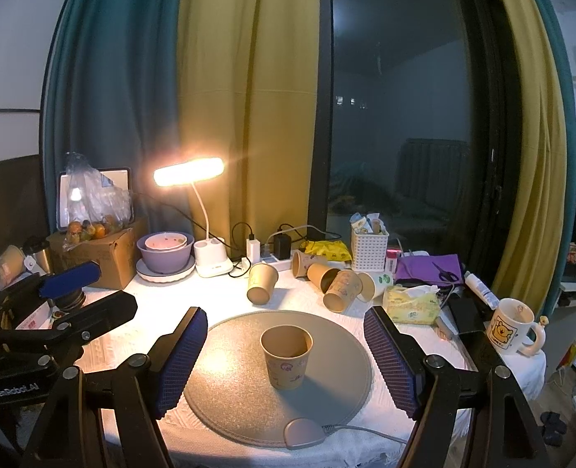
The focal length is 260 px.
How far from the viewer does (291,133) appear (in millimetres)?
640

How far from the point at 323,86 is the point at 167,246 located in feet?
2.143

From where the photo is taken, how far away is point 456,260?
65.0cm

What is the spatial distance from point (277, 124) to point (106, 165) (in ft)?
1.728

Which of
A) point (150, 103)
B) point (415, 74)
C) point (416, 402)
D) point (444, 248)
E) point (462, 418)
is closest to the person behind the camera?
point (416, 402)

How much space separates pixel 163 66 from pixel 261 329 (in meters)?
0.686

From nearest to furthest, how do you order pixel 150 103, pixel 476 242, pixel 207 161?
pixel 207 161 → pixel 150 103 → pixel 476 242

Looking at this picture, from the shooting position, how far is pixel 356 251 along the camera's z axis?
709 mm

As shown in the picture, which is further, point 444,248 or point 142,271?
point 444,248

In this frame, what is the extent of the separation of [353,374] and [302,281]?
0.338m

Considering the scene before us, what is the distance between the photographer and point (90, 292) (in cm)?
50.1

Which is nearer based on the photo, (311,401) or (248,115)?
(311,401)

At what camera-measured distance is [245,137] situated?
650 millimetres

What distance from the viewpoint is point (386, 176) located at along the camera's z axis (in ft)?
2.868

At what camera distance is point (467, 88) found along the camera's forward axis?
857mm

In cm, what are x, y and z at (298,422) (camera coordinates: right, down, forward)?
(1.4, 24.7, 26.8)

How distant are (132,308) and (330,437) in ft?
0.977

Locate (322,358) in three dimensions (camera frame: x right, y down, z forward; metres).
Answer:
(0.059, 0.215, 0.399)

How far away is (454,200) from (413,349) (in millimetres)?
1210

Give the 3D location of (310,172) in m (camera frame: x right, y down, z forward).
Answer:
(0.063, -0.173, 0.702)

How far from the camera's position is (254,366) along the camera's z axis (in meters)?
0.378

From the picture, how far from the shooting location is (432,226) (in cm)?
101.9

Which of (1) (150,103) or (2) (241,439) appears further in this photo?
(1) (150,103)
